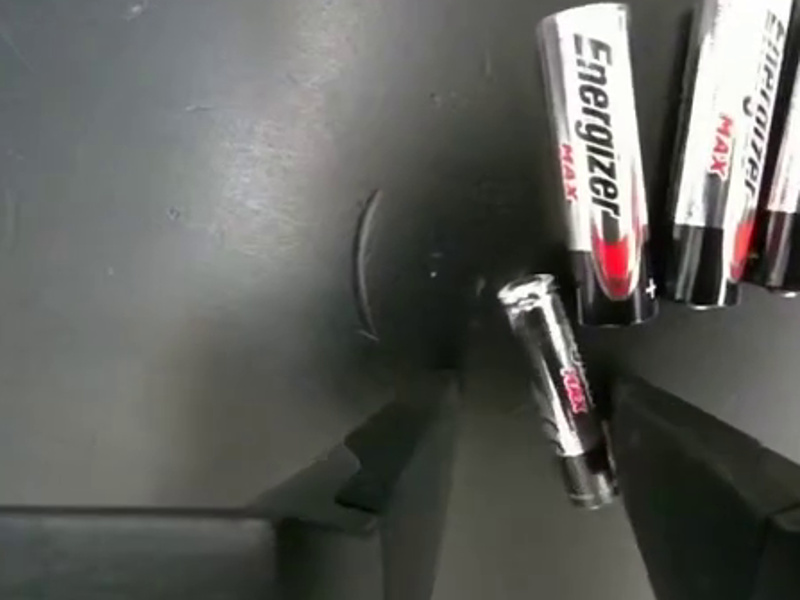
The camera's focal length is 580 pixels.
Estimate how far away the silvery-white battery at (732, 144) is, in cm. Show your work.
Physical span ≈ 1.3 cm
Opposite edges: (680, 135), (765, 150)
Span in the image = √((765 - 680)² + (150 - 135)²) = 86 px
Distance = focal length · physical span / span in the image = 580 · 1.3 / 86 = 8.8 cm
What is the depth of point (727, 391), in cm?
10.1
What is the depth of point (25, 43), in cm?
8.5
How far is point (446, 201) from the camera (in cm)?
9.3
